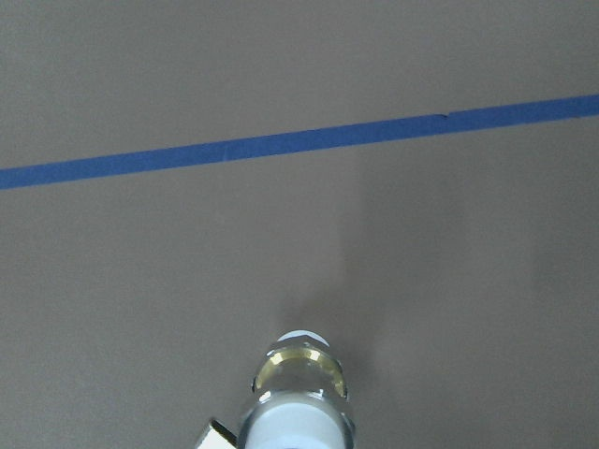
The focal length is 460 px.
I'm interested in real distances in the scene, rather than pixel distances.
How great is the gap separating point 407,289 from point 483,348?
0.166ft

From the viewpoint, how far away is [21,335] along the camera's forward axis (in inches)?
9.49

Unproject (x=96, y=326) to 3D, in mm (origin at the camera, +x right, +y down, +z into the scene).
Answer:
(-127, 54, 240)

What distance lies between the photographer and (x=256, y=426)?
0.541 feet

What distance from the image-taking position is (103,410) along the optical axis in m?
0.242

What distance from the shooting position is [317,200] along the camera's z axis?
9.32 inches

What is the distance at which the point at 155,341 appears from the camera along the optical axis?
0.789ft

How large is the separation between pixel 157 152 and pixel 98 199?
0.040m

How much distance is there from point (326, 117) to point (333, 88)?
0.015 meters

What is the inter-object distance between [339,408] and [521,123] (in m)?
0.165

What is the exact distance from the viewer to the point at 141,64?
234 millimetres

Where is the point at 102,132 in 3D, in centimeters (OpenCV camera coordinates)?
(-12.2, -4.8, 23.6)

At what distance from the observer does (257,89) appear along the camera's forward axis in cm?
23.5

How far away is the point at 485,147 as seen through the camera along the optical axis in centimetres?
23.5

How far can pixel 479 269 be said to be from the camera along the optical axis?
0.237m

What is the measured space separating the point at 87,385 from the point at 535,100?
278mm

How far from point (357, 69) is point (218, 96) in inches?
2.85

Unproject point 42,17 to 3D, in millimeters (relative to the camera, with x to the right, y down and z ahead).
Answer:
(-151, -107, 233)
